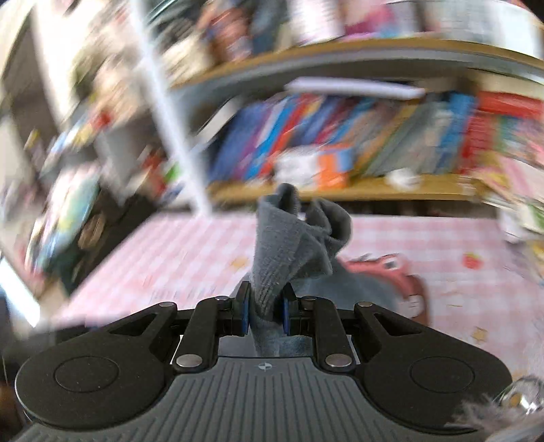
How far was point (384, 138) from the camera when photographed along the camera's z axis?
1.430 feet

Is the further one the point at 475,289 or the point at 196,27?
the point at 196,27

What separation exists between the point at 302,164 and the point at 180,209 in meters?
0.427

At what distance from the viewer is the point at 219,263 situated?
463 mm

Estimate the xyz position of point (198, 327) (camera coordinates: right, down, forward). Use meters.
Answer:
(-0.019, 0.031, 0.070)

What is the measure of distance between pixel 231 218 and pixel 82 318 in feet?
1.352

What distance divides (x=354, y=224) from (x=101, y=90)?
0.729 metres

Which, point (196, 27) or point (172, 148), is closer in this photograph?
point (196, 27)

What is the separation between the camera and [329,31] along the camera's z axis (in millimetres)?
331

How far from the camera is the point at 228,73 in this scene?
1.645 feet

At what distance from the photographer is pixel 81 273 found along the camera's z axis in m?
0.533

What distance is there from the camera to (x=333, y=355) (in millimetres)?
58

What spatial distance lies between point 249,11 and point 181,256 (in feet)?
1.735

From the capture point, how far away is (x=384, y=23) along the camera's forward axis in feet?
0.938

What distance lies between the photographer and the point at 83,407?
0.032 metres

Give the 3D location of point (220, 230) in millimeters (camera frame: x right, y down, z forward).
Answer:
(-95, 9, 559)

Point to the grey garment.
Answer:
(282,245)

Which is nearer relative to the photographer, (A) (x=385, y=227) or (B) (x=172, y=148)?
(A) (x=385, y=227)
